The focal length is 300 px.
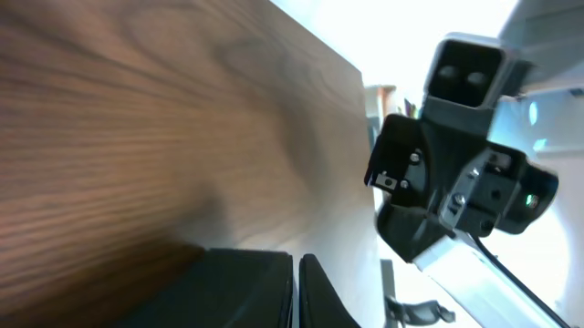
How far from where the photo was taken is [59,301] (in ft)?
0.536

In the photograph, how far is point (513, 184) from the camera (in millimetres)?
240

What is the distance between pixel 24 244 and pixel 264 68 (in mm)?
299

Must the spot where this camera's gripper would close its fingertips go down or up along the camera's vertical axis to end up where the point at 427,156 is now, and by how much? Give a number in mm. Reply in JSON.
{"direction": "up", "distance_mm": 39}

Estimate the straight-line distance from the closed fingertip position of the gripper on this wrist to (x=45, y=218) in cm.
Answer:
15.0

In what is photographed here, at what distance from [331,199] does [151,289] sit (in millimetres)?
398

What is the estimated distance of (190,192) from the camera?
0.255 meters

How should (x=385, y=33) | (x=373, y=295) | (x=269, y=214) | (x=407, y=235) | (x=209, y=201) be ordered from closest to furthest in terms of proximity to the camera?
(x=209, y=201) → (x=407, y=235) → (x=269, y=214) → (x=385, y=33) → (x=373, y=295)

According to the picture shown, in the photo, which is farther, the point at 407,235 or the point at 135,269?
the point at 407,235

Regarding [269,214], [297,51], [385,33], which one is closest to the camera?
[269,214]

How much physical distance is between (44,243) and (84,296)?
1.59 inches

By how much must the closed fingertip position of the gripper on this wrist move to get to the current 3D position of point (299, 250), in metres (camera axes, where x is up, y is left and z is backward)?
(-0.092, -0.008, -0.338)

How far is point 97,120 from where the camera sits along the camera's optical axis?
188 millimetres

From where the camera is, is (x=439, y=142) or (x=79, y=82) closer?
(x=79, y=82)

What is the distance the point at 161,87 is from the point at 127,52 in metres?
0.034

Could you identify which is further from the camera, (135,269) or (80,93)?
(135,269)

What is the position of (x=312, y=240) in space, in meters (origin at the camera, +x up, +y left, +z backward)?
(-0.123, -0.029, -0.477)

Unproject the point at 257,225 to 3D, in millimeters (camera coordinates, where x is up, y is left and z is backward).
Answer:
(-71, 43, -343)

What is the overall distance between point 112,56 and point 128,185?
8.9 cm

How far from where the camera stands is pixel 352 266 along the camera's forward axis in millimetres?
664

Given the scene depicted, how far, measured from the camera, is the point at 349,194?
0.679m

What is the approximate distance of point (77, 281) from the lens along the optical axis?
0.171m

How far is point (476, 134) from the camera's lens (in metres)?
0.202

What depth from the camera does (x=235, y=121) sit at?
319 mm

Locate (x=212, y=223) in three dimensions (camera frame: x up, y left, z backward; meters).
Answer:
(-0.055, 0.077, -0.275)

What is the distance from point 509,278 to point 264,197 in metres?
0.266

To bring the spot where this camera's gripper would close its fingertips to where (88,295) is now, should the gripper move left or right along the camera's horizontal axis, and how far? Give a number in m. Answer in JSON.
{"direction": "left", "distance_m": 0.123}
